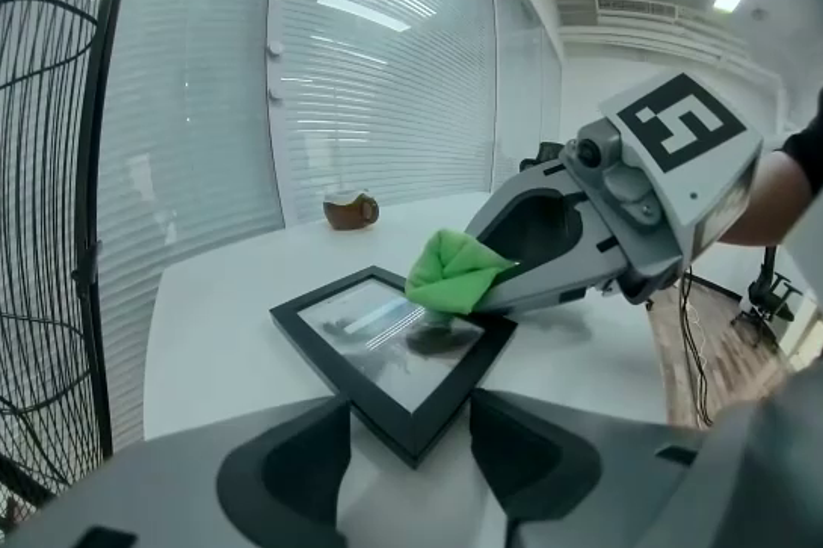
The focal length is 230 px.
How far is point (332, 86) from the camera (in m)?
0.420
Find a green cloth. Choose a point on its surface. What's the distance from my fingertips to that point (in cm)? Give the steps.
Where the fingertips would meet: at (422, 383), depth ≈ 11.0 cm
Green cloth: at (455, 272), depth ≈ 14.0 cm
Ahead = object depth − fingertip depth = 14.0 − 11.0 = 3.0 cm
Right of the fingertips ≈ 2.2 cm
Down from the fingertips ≈ -5.8 cm
Straight-line distance = √(ahead² + right² + down²) = √(3.0² + 2.2² + (-5.8)²) = 6.9 cm
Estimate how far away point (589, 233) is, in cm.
11.0
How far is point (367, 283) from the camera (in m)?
0.217
